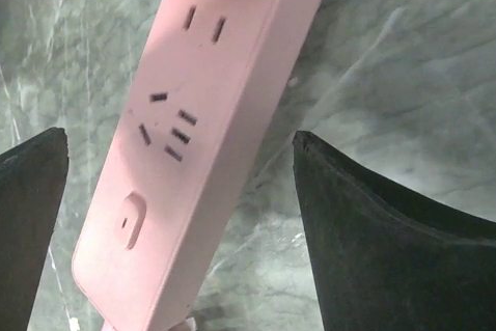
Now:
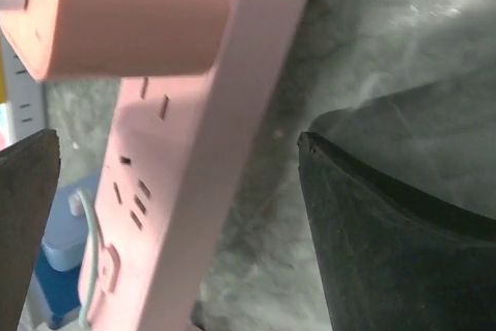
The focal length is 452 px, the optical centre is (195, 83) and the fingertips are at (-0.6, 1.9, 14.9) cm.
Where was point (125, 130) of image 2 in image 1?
[158, 65]
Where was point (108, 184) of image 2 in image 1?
[131, 128]
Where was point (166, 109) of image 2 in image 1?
[221, 30]
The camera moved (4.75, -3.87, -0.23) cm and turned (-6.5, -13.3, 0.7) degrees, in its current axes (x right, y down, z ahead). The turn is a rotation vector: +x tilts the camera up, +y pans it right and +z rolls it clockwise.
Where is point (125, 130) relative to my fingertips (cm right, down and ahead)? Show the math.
In image 1: (158, 65)
Lens distortion: small
Without the rotation = (158, 65) rotated by (6.5, 13.3, -0.7) degrees = (263, 12)
Disparity in x = 263 − 125 = 138 px
Pixels from centre = 263 − 195 = 68 px
Depth = (focal length × move right − pixels from centre × move ahead) ÷ disparity = (452 × 4.75 − 68 × (-0.23)) ÷ 138 = (2147 − (-15.64)) ÷ 138 = 2162.64 ÷ 138 = 15.7 cm
Right of the camera = (x − centre x) × depth ÷ focal length = (125 − 195) × 15.7 ÷ 452 = -2.4 cm
Down from the camera = (y − centre y) × depth ÷ focal length = (130 − 83) × 15.7 ÷ 452 = 1.6 cm
Offset = (right, down, depth) − fingertips = (-2.4, 1.6, 15.7) − (-0.6, 1.9, 14.9) = (-1.8, -0.3, 0.8) cm
Would closing now pinch that exact spot? maybe
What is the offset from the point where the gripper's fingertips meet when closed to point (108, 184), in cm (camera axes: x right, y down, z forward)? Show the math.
In image 1: (131, 128)
Lens distortion: small
Without the rotation = (131, 128) rotated by (6.5, 13.3, -0.7) degrees = (237, 76)
Disparity in x = 237 − 108 = 129 px
Pixels from centre = 237 − 195 = 42 px
Depth = (focal length × move right − pixels from centre × move ahead) ÷ disparity = (452 × 4.75 − 42 × (-0.23)) ÷ 129 = (2147 − (-9.66)) ÷ 129 = 2156.66 ÷ 129 = 16.7 cm
Right of the camera = (x − centre x) × depth ÷ focal length = (108 − 195) × 16.7 ÷ 452 = -3.2 cm
Down from the camera = (y − centre y) × depth ÷ focal length = (184 − 83) × 16.7 ÷ 452 = 3.7 cm
Offset = (right, down, depth) − fingertips = (-3.2, 3.7, 16.7) − (-0.6, 1.9, 14.9) = (-2.6, 1.8, 1.8) cm
Would closing now pinch that exact spot? no
